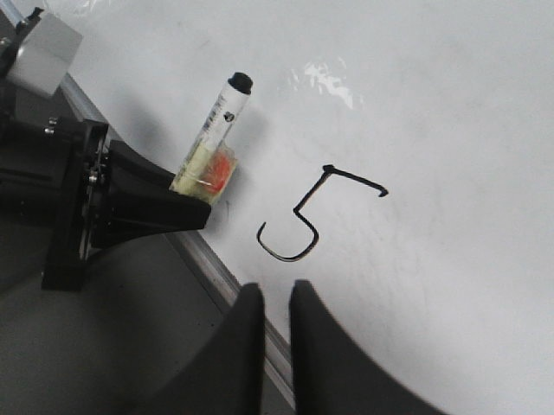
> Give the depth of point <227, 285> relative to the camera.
approximately 34.0 cm
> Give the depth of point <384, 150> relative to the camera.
approximately 26.4 cm
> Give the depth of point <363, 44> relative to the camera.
approximately 27.1 cm
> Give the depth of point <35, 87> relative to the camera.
approximately 22.1 cm
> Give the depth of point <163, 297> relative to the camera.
approximately 114.9 cm
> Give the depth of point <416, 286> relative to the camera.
approximately 25.5 cm
